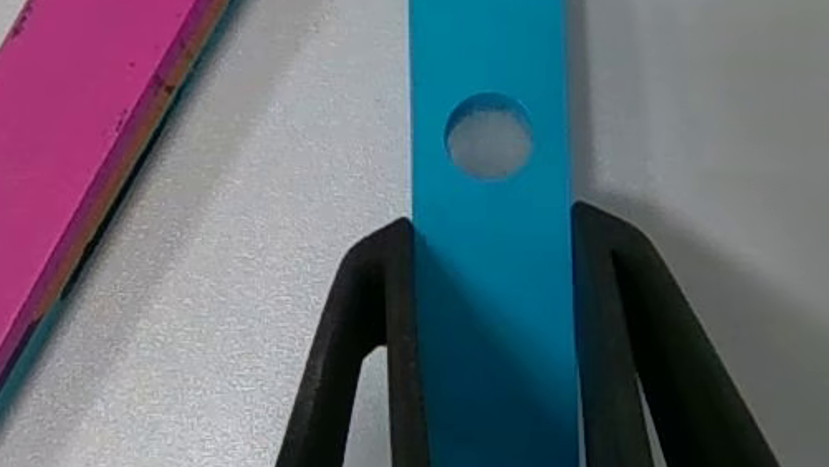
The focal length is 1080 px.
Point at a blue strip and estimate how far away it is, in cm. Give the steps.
Position in the image: (485, 22)
Opposite edges: (411, 183), (572, 178)
Span in the image = sqrt((572 - 411)^2 + (183 - 178)^2) = 161 px
Physical span ≈ 1.8 cm
Distance = focal length * physical span / span in the image = 1080 * 1.8 / 161 = 12.1 cm
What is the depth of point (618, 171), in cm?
13.2
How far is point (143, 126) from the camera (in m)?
0.133
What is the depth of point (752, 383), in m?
0.129
